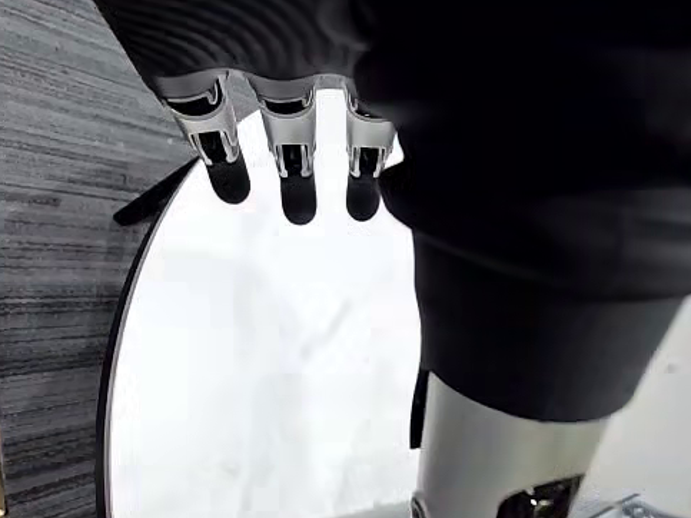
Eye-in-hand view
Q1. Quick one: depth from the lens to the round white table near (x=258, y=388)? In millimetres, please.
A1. about 332 millimetres

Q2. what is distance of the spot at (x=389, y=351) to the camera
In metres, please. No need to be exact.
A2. about 0.45 metres

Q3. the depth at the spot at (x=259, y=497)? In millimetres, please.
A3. about 320 millimetres

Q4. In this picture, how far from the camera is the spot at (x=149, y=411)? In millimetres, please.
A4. about 275 millimetres

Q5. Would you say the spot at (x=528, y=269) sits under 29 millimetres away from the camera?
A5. nope

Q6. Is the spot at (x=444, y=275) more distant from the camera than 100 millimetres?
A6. nope

